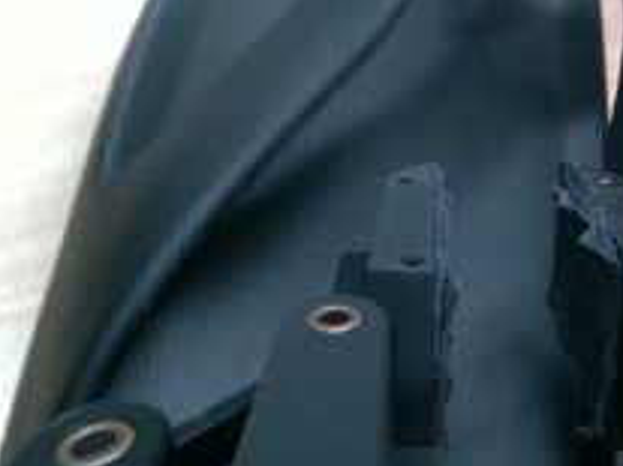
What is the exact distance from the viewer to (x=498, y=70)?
0.528ft

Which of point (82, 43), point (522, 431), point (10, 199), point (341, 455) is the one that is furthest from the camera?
point (82, 43)

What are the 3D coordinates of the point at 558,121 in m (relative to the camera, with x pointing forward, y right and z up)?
(0.157, 0.062, 0.028)

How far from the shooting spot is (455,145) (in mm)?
150

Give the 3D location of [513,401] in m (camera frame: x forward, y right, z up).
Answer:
(0.112, 0.035, -0.030)

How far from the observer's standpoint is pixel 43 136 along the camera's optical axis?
15.8 centimetres

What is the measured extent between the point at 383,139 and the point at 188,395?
72 millimetres

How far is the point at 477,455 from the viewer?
0.344 ft

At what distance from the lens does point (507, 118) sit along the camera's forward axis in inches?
6.13

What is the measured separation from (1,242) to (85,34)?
0.06m

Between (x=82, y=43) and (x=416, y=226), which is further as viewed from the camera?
(x=82, y=43)

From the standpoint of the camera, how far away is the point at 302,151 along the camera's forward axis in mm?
142

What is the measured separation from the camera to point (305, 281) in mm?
122

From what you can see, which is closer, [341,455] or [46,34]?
[341,455]

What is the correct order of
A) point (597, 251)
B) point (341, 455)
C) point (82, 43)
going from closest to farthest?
point (341, 455) → point (597, 251) → point (82, 43)

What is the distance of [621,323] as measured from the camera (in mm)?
74

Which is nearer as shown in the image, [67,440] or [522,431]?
[67,440]

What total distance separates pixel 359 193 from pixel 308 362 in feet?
0.24

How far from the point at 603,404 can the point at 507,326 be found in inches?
1.72

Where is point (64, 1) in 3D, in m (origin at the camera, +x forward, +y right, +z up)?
(0.178, -0.061, 0.059)

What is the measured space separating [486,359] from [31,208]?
0.10 metres

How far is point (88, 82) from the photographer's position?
0.17 meters
